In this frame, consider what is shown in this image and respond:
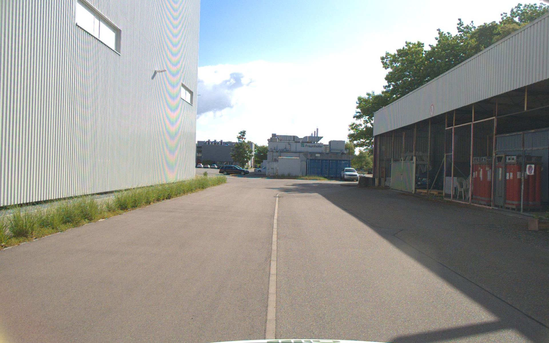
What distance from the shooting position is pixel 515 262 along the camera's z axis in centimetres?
747

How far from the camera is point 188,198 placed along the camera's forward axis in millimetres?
19799

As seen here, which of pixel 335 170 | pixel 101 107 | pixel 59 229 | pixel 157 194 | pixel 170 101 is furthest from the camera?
pixel 335 170

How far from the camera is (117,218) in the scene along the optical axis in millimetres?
11800

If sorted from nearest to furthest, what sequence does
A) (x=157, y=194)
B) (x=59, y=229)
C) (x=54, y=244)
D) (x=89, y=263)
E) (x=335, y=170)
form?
(x=89, y=263), (x=54, y=244), (x=59, y=229), (x=157, y=194), (x=335, y=170)

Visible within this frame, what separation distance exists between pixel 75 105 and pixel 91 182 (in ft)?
9.42

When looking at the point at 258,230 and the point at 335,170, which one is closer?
the point at 258,230

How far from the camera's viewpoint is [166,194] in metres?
17.7

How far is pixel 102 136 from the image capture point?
17632 millimetres

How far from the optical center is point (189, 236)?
970cm

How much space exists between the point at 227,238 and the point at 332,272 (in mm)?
3306

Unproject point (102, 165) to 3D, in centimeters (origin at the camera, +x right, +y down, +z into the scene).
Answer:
(-680, -10, 1776)

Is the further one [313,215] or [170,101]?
[170,101]

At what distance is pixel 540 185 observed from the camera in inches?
629

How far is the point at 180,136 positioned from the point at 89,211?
2137 centimetres

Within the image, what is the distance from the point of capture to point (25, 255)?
23.2 feet

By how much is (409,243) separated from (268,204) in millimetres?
10462

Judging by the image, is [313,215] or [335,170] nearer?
[313,215]

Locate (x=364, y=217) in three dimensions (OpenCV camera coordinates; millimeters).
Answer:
(2581, 1407, 13927)

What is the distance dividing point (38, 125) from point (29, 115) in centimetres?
54

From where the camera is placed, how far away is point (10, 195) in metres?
11.7

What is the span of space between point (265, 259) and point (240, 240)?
6.05ft

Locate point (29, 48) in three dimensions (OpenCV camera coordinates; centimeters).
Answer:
(-673, -308, 1242)
